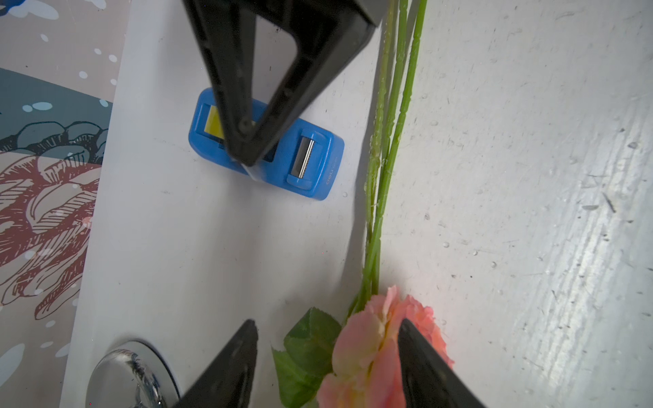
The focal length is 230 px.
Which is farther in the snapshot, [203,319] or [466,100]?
[203,319]

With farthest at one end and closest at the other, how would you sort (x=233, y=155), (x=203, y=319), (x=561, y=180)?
1. (x=203, y=319)
2. (x=561, y=180)
3. (x=233, y=155)

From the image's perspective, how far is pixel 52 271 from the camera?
1.083ft

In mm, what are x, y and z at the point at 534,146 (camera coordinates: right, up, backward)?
(131, 31, -144)

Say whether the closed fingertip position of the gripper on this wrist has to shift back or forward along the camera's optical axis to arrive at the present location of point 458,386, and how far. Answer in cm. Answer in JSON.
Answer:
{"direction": "back", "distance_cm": 3.2}

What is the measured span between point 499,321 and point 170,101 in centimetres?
36.5

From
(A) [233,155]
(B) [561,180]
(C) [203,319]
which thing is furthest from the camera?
(C) [203,319]

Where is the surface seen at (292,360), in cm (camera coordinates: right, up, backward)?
(-2.0, -9.1, -13.8)

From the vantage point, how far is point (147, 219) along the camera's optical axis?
27.6 cm

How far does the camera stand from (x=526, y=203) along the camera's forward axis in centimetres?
14.4

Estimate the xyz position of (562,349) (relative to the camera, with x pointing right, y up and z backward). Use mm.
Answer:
(141, -84, -136)

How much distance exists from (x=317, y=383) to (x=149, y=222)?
0.26 m

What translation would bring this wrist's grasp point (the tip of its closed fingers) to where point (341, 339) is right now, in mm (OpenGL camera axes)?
(9, -21, -31)

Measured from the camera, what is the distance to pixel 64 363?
0.37 meters

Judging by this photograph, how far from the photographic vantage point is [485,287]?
15.1cm

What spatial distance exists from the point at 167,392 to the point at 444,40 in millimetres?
402

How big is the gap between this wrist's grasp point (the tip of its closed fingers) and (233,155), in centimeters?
8.8

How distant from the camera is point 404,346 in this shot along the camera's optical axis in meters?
0.09

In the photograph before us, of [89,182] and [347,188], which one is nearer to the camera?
[347,188]

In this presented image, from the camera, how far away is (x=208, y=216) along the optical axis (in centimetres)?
24.1

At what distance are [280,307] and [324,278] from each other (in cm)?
5.1

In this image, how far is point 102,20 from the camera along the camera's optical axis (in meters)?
0.31

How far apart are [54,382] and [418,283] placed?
57.6cm

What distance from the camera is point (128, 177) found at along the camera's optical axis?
29.3 centimetres

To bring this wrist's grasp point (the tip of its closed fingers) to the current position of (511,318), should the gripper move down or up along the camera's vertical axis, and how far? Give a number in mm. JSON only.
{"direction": "down", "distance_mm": 20}

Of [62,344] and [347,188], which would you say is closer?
[347,188]

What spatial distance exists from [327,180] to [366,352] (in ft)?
0.36
